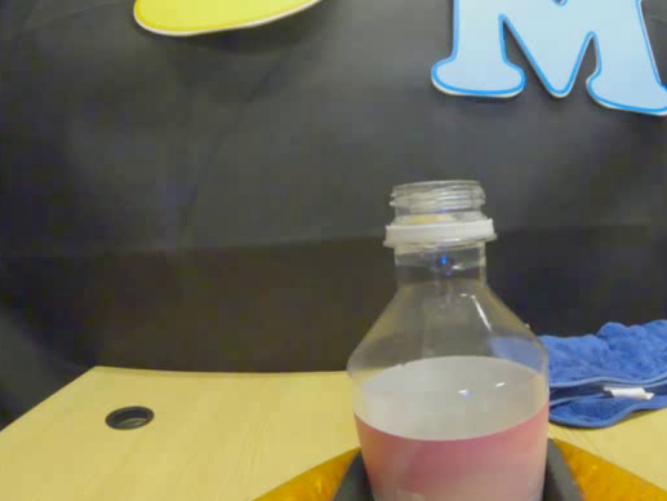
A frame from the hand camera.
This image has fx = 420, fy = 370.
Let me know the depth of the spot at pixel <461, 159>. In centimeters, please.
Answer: Looks like 47.6 centimeters.
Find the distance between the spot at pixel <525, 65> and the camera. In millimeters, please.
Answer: The depth is 464 millimeters.
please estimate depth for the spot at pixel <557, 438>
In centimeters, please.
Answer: 28.5 centimeters.
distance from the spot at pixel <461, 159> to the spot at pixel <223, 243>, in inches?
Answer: roughly 12.3 inches
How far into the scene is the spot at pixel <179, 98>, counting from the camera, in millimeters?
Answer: Somewhere near 488 millimeters.
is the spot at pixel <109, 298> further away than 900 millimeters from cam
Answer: No
